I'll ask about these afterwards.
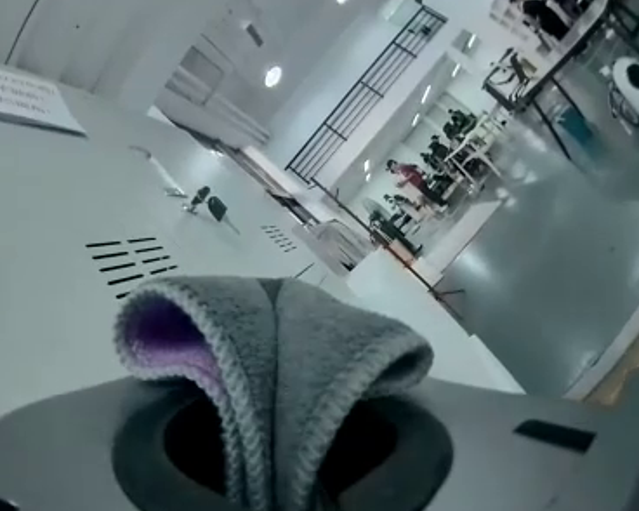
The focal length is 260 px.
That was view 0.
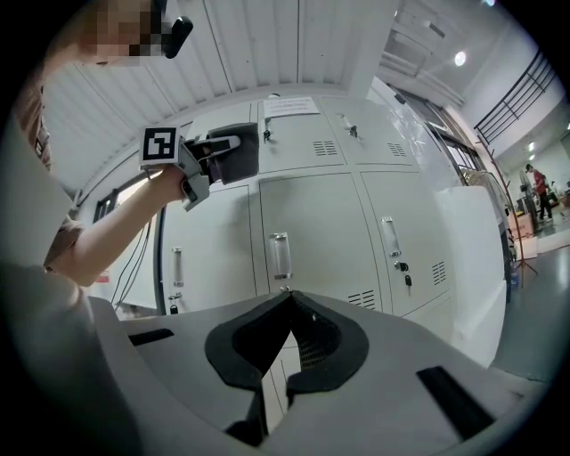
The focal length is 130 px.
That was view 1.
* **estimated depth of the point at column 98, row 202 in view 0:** 160 mm
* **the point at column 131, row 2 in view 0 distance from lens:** 714 mm
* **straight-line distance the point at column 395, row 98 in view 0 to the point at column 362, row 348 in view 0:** 6535 mm
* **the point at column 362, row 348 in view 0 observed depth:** 68 mm
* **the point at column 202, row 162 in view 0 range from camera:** 439 mm
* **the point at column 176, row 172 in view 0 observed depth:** 316 mm
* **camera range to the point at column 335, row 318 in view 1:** 64 mm
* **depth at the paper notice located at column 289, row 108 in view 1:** 433 mm
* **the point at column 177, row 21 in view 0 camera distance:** 826 mm
